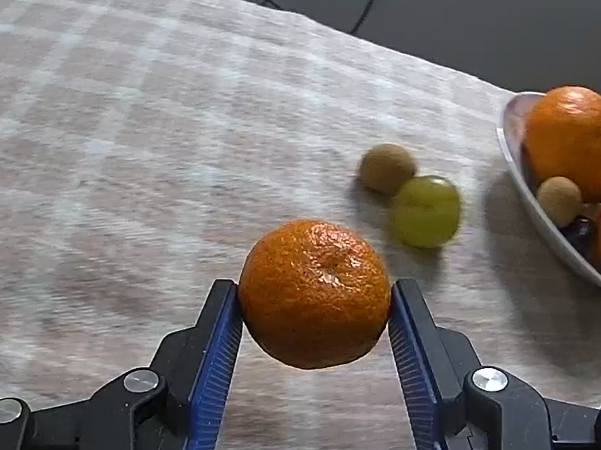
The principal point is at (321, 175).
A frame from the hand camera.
What is the position of the kiwi in centimeters, measured from the camera along the axes x right, y up, z backward?
(3.3, 0.2, -22.0)
Determine the vector, in centimeters, from the camera's origin to the mandarin, with components along x right, y up, z backward.
(0.0, -2.7, -10.4)
